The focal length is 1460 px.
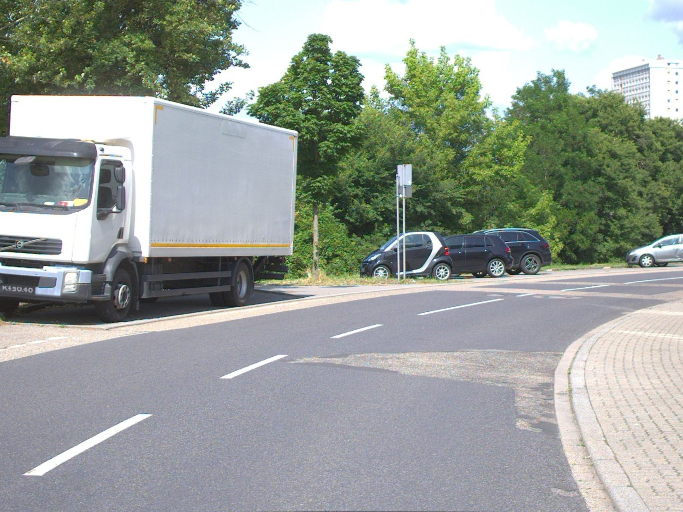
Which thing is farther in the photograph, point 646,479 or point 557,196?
point 557,196

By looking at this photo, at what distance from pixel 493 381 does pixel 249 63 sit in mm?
18946

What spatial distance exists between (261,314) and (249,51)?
612 cm

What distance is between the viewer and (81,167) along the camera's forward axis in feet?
72.6

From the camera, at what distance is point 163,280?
2366 centimetres

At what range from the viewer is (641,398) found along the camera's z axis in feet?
46.8

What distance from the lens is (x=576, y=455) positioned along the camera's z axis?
10574 millimetres

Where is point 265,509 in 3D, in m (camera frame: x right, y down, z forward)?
(-0.43, 1.41, 8.19)

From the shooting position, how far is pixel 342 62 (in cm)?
4078

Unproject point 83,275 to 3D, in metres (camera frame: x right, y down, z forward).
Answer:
(-3.82, 0.29, 21.75)

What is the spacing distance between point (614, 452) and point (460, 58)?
5738 cm

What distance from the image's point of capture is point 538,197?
249ft

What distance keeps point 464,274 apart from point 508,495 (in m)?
35.7

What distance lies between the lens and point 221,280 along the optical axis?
27.2m

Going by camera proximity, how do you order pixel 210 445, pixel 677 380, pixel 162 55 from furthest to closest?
pixel 162 55, pixel 677 380, pixel 210 445

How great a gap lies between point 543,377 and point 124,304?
8.27 metres

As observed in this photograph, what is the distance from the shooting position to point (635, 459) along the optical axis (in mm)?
10388

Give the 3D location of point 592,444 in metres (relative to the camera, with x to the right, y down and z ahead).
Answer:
(1.94, 1.45, 11.26)

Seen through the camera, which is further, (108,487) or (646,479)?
(646,479)

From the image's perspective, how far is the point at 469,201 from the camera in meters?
66.5

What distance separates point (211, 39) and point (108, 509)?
2213 centimetres

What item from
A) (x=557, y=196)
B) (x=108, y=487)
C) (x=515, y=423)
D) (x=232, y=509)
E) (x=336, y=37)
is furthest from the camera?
(x=557, y=196)

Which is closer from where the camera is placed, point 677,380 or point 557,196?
point 677,380
